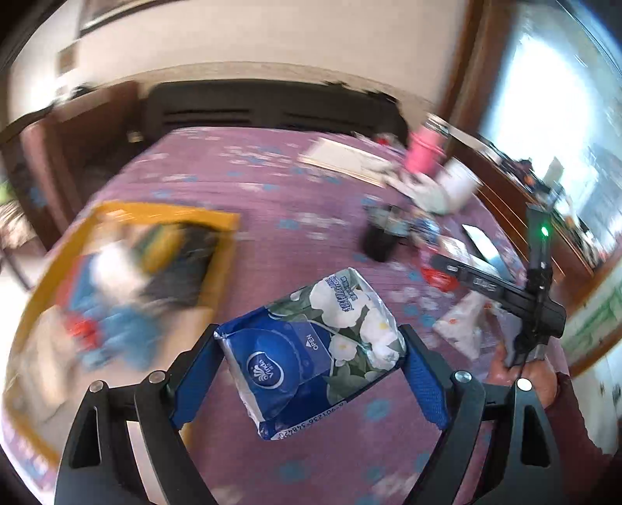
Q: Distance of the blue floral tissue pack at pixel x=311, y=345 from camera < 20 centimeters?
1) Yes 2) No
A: 1
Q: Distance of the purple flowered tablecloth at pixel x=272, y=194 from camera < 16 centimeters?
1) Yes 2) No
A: 2
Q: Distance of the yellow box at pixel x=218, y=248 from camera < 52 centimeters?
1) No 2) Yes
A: 2
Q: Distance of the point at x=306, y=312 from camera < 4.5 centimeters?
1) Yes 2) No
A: 2
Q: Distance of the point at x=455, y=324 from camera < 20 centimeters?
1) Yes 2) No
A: 2
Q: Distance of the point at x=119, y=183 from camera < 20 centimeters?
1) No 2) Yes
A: 1
